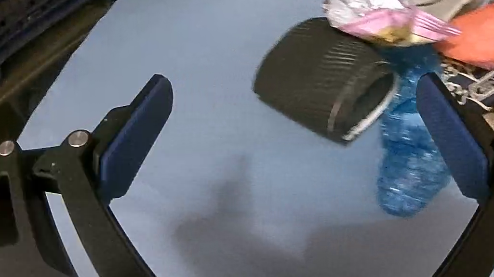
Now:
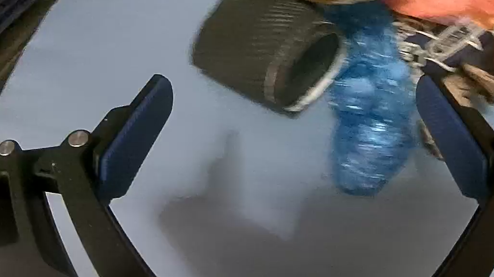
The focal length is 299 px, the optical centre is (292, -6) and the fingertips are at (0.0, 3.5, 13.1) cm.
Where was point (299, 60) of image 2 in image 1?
[361, 96]
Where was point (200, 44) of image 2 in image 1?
[263, 74]
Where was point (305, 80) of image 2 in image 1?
[362, 113]
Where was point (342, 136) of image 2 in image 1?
[392, 163]
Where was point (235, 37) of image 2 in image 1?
[301, 70]
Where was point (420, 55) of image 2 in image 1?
[461, 95]
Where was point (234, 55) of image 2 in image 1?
[300, 87]
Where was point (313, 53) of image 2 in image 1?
[373, 90]
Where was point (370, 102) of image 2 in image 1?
[420, 134]
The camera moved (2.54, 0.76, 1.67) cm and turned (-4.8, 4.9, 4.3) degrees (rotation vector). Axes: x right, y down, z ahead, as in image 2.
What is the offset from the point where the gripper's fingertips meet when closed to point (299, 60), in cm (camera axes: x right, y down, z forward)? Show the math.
Same point in image 1: (361, 96)
Lens distortion: too large to triangulate
Depth by eye ≈ 15.6 cm
Right of the camera = (x - centre x) * depth / focal length = (299 - 292) * 15.6 / 299 = 0.4 cm
Down from the camera = (y - centre y) * depth / focal length = (60 - (-6)) * 15.6 / 299 = 3.4 cm
From the fingertips = (right, down, depth) - fingertips = (0.4, 3.4, 15.6) - (0.0, 3.5, 13.1) = (0.4, -0.1, 2.5) cm
If I closed now, would that point be between the fingertips? no
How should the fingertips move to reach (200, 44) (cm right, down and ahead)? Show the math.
Same point in image 1: (263, 74)
Lens distortion: too large to triangulate
Depth by eye ≈ 17.6 cm
Right of the camera ≈ -5.7 cm
Down from the camera ≈ 3.1 cm
From the fingertips = (right, down, depth) - fingertips = (-5.7, 3.1, 17.6) - (0.0, 3.5, 13.1) = (-5.7, -0.4, 4.5) cm
If I closed now, would that point be between the fingertips? no
